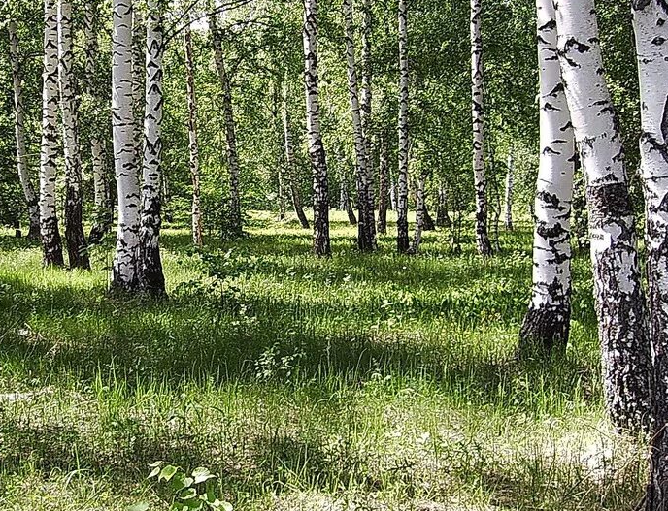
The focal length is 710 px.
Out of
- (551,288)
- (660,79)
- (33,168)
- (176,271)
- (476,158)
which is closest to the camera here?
(660,79)

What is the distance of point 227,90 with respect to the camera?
2030 cm

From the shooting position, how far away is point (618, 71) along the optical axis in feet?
45.4

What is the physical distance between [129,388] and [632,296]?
4.08m

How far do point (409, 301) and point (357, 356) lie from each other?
2.91m

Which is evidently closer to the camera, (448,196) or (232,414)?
(232,414)

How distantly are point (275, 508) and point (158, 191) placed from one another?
670 cm

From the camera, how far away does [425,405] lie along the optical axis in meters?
5.90

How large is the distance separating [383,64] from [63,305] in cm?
1203

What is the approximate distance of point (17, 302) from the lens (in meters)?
9.54

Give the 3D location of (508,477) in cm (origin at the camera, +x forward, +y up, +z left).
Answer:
(473, -138, -107)

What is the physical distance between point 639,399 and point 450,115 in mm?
14926

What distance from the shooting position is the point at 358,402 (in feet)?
19.6

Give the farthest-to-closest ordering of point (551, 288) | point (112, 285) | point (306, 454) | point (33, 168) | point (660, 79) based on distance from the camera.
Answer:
1. point (33, 168)
2. point (112, 285)
3. point (551, 288)
4. point (306, 454)
5. point (660, 79)

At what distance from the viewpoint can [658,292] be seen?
3.71 meters

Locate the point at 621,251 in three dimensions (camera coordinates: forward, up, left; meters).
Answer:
(5.17, 0.05, -1.98)

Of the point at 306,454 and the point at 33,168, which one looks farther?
the point at 33,168

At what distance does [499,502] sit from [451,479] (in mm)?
377

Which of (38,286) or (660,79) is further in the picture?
(38,286)

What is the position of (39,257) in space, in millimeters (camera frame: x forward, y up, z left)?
(15681, -46, 6745)

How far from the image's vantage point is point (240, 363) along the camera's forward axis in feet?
22.8

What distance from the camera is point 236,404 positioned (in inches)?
229

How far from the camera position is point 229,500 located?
4.33m
